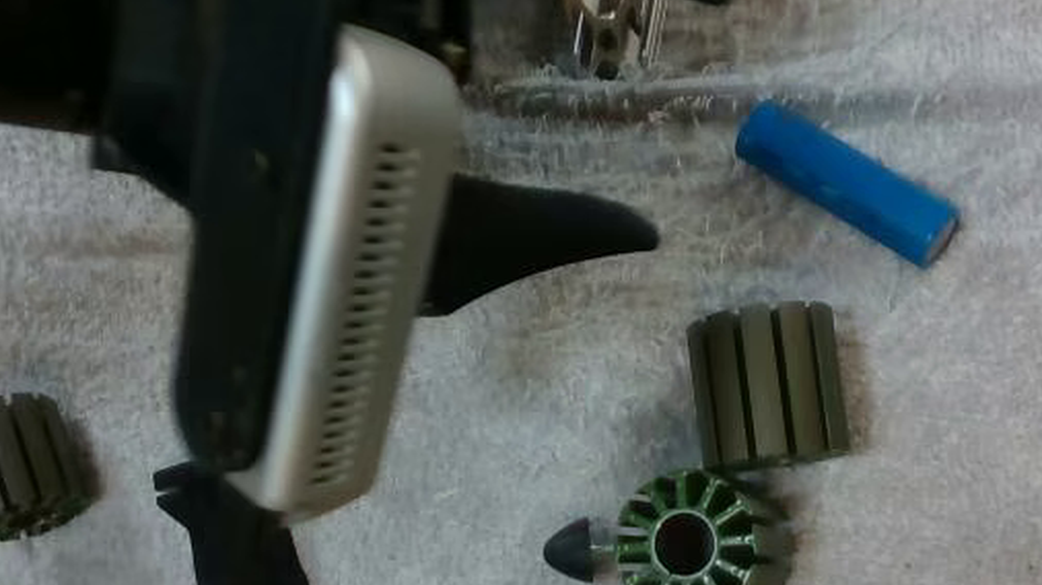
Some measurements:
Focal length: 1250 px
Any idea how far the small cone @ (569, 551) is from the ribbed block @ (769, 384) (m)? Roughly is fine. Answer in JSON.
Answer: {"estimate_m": 0.08}
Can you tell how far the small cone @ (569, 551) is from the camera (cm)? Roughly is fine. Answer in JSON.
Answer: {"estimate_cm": 37}
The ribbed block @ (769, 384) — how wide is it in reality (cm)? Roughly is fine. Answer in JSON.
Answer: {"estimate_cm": 4}
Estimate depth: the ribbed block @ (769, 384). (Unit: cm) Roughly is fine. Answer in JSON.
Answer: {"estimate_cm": 33}
